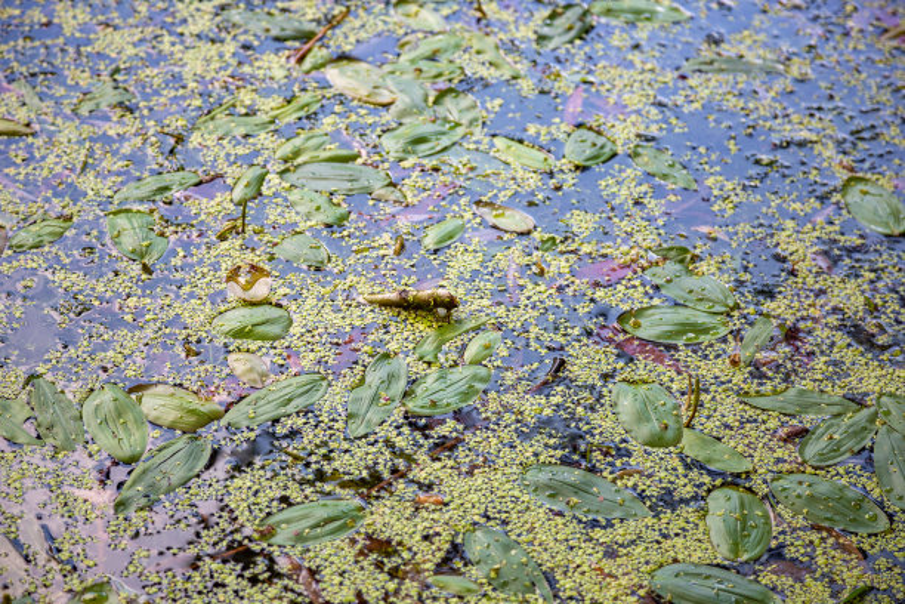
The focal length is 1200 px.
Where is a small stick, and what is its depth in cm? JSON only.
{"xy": [318, 37], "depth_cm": 103.1}
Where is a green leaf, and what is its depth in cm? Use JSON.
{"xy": [581, 492], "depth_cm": 73.8}
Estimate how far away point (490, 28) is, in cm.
105.7
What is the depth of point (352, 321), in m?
0.82
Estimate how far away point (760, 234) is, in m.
0.90
